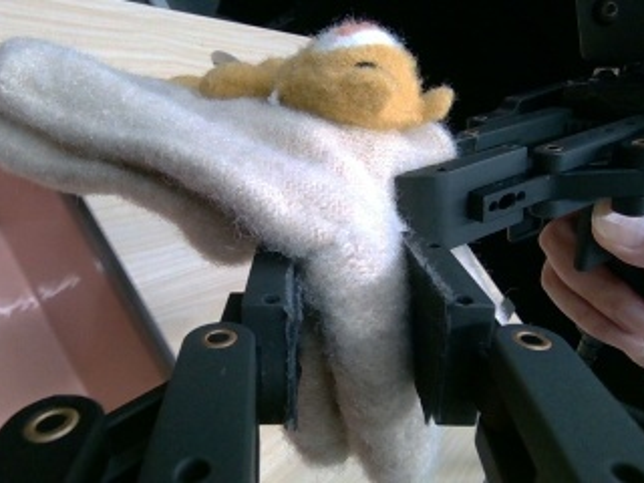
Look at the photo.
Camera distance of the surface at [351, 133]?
About 12.2 centimetres.
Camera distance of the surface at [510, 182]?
About 13.0 centimetres.
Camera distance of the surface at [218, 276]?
About 34.7 centimetres.
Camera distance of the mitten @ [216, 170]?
About 9.2 centimetres.
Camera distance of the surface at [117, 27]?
About 42.5 centimetres.
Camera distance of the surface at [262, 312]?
About 7.3 centimetres.
